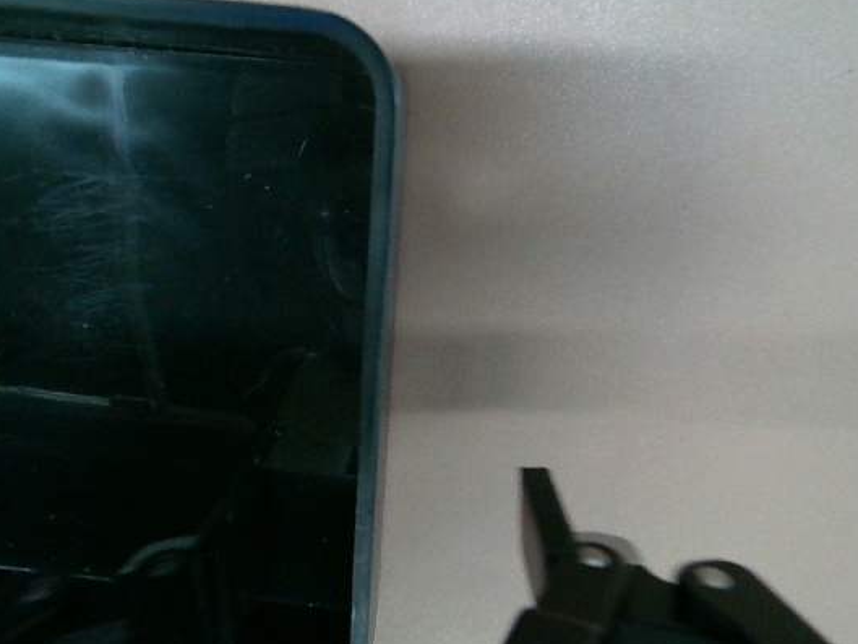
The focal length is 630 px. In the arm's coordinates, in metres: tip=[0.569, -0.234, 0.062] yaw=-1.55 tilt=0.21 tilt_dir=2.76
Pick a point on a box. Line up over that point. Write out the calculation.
Box: pixel (377, 200)
Where the gripper would land: (395, 495)
Offset right in the picture ≈ 0.002 m
Offset up in the picture ≈ 0.083 m
Picture right, in the arm's axes = (cos(yaw), sin(yaw)) = (cos(-1.55), sin(-1.55)) = (0.021, -1.000)
Picture up, in the arm's axes = (-sin(yaw), cos(yaw)) = (1.000, 0.021)
Move = offset right × picture right + offset up × picture up = 0.002 × (0.021, -1.000) + 0.083 × (1.000, 0.021) = (0.083, 0.000) m
Target = tip + move = (0.569, -0.234) + (0.083, 0.000) = (0.652, -0.234) m
Distance to move = √(0.083² + 0.000²) = 0.083 m
Lined up before the move (within 0.02 m)? 0.083 ≥ 0.02, so no
